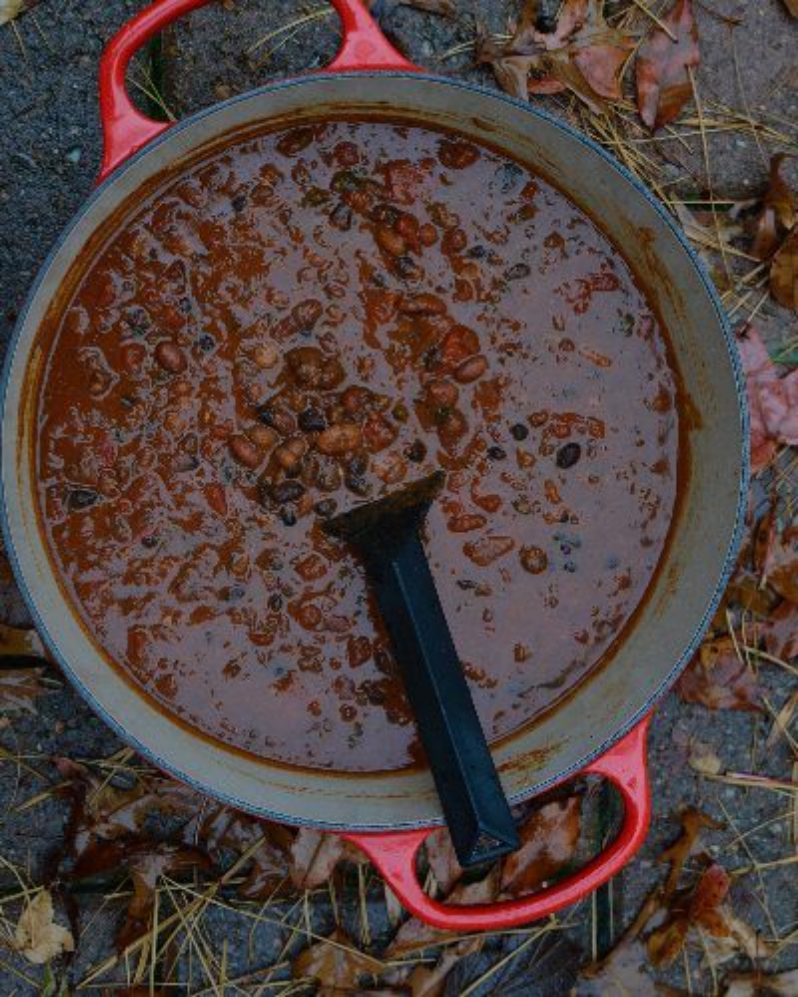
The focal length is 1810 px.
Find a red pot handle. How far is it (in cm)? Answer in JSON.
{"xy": [551, 898], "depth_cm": 68.3}
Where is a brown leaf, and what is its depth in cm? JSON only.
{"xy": [140, 874], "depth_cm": 79.4}
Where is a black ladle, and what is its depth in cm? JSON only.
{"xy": [429, 668], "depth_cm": 67.1}
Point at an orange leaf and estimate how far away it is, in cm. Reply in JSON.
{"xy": [719, 678], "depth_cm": 81.9}
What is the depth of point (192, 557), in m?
0.713
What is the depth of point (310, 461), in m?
0.712
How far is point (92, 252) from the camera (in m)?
0.705
